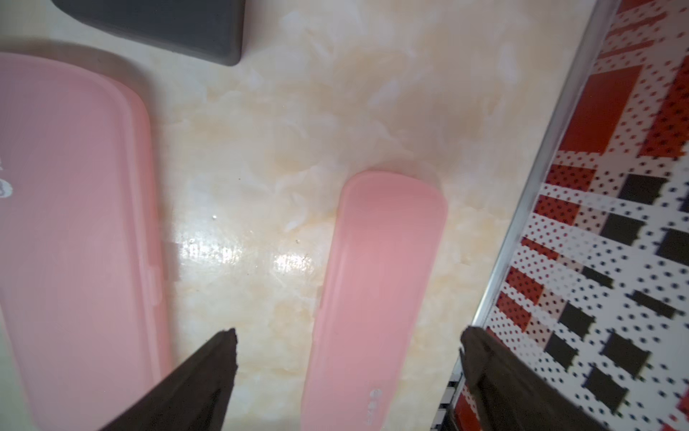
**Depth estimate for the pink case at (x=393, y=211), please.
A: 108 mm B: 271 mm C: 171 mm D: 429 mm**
C

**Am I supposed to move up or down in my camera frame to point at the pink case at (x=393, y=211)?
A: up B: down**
A

